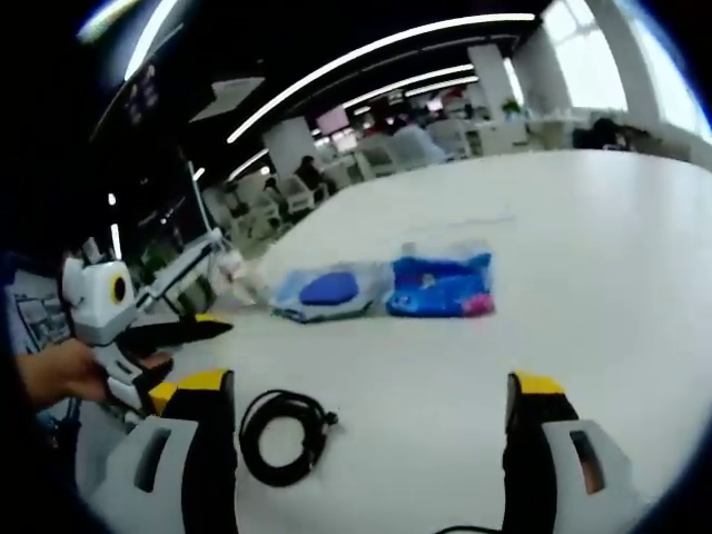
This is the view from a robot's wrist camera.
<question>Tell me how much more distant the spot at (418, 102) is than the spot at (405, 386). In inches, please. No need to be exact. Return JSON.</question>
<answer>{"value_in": 164}</answer>
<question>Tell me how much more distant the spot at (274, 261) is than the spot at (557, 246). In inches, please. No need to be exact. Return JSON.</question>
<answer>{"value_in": 15}</answer>
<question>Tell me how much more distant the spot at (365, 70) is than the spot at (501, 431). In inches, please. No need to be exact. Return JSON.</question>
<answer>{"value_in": 142}</answer>
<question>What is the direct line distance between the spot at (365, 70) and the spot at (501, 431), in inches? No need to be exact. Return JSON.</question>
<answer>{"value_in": 226}</answer>
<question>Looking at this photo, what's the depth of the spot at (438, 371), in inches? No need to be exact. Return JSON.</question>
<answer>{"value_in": 8}</answer>
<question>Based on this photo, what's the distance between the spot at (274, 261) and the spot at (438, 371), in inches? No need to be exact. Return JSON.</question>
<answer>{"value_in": 22}</answer>
